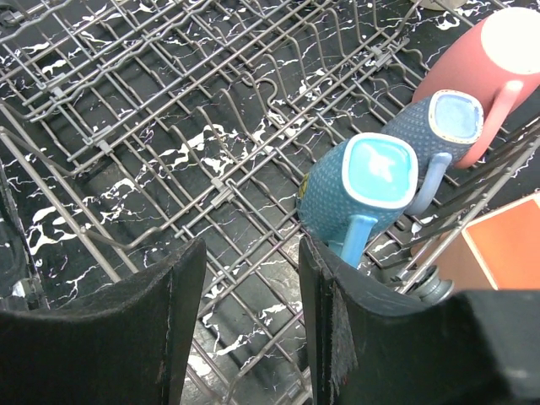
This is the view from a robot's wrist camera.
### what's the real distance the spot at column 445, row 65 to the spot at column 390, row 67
93 mm

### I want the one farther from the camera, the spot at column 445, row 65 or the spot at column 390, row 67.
the spot at column 390, row 67

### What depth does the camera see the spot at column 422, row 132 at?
251 mm

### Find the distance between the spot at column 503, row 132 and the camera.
346 mm

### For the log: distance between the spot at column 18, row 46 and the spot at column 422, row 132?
428 mm

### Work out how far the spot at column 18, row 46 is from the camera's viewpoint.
364 mm

